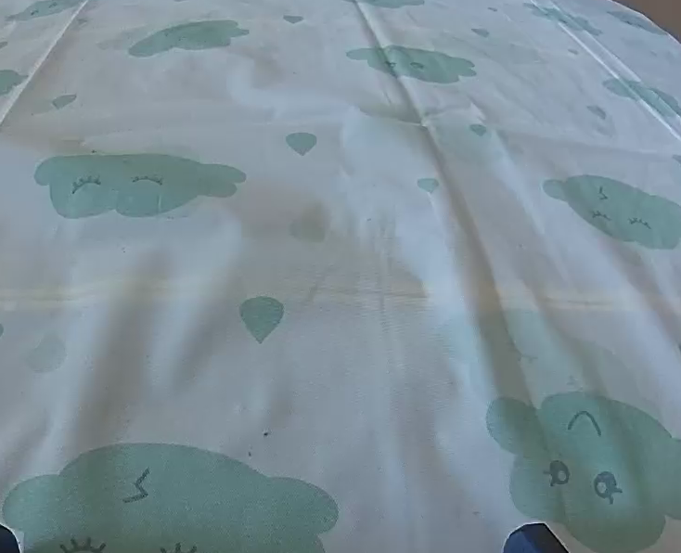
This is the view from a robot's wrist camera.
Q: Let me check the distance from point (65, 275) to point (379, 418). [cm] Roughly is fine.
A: 10cm
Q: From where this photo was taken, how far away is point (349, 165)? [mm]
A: 204mm
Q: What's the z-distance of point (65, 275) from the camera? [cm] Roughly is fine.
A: 15cm
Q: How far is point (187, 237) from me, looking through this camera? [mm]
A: 169mm
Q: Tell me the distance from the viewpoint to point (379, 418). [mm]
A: 132mm
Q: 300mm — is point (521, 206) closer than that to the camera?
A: yes
